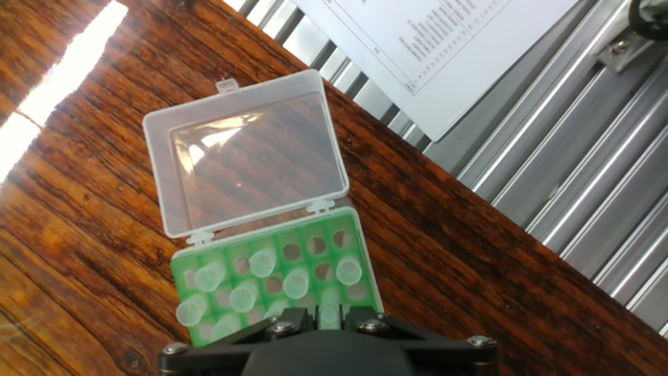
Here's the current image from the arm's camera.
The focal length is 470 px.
The spot at pixel (88, 356) has a depth from the camera of 44.8 cm.
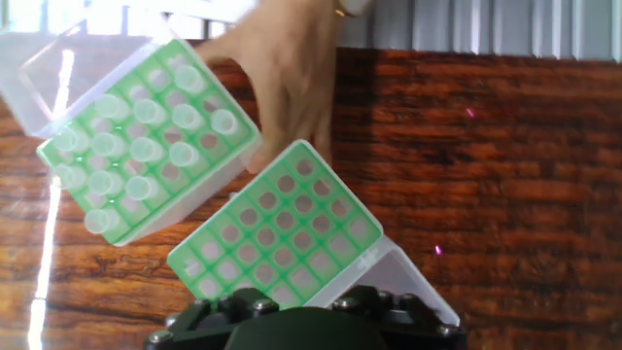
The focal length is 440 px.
The spot at pixel (47, 319) has a depth from the camera of 42.8 cm.
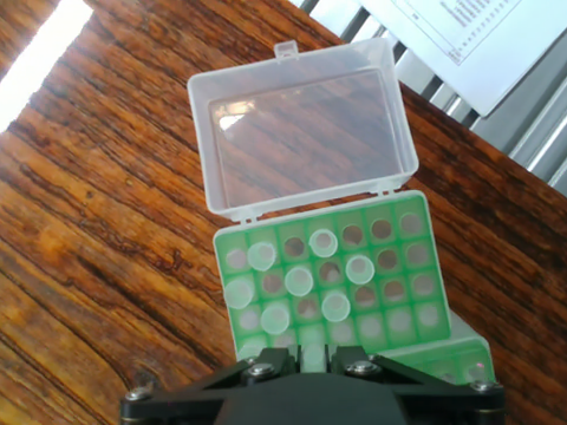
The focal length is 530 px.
The spot at pixel (489, 56) has a depth from the camera of 41.4 cm.
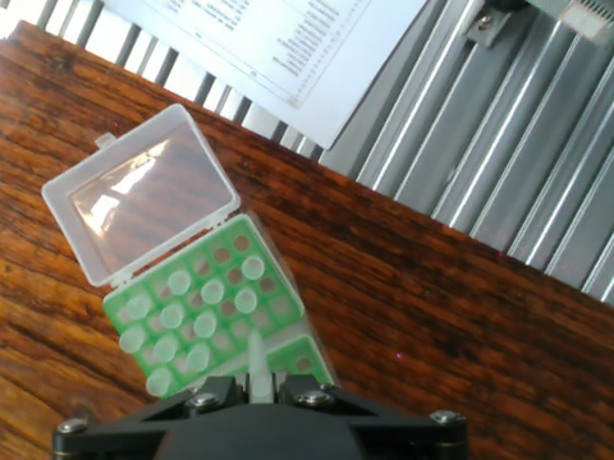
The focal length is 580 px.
The spot at pixel (94, 288) has a depth from the camera of 54.4 cm.
